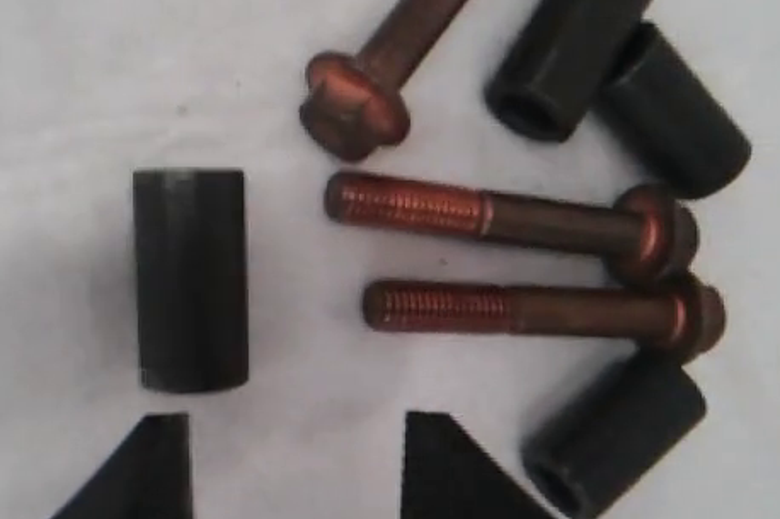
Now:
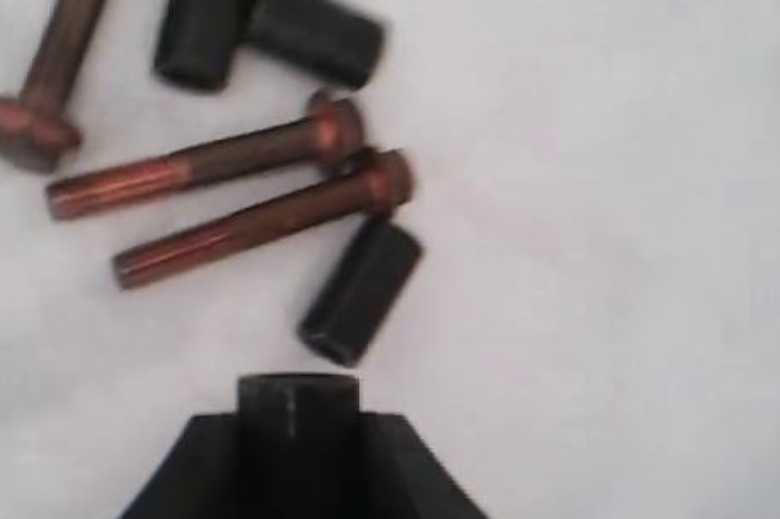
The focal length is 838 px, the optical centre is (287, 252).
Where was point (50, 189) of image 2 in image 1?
[338, 179]
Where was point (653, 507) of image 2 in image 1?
out of view
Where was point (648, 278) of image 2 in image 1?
out of view
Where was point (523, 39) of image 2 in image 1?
out of view
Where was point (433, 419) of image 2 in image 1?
out of view
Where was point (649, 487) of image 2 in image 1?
out of view
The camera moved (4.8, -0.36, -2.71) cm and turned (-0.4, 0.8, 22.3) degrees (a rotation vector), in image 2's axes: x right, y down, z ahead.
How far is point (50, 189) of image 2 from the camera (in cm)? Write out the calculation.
Same point in image 1: (338, 179)
Lens distortion: small
Without the rotation = (338, 179) rotated by (0.4, -0.8, -22.3) degrees = (294, 162)
Disparity in x = 294 − 50 = 244 px
Pixels from centre = 294 − 287 = 7 px
Depth = (focal length × move right − pixels from centre × move ahead) ÷ disparity = (838 × 4.8 − 7 × (-2.71)) ÷ 244 = (4022.4 − (-18.97)) ÷ 244 = 4041.37 ÷ 244 = 16.6 cm
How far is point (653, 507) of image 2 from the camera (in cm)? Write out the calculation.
Same point in image 1: out of view, so can't triangulate
Depth by eye ≈ 23.0 cm
